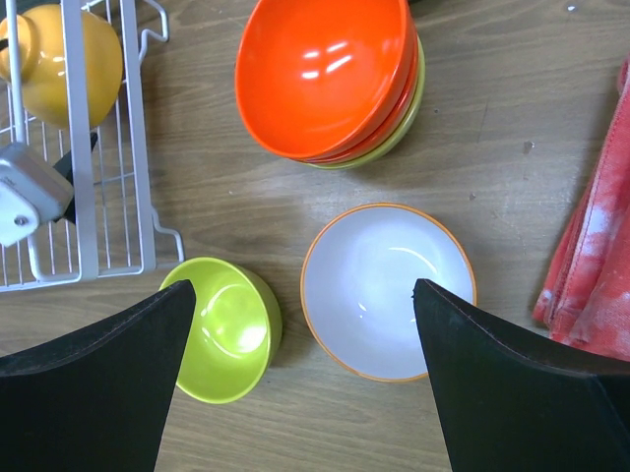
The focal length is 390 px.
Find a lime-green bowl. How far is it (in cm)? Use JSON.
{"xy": [234, 334], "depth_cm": 34.3}
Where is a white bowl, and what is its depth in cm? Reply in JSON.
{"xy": [366, 261], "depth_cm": 28.7}
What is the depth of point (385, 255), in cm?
28.4
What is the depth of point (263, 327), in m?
0.330
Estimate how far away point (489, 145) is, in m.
0.265
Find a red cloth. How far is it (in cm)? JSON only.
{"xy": [583, 305], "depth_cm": 21.0}
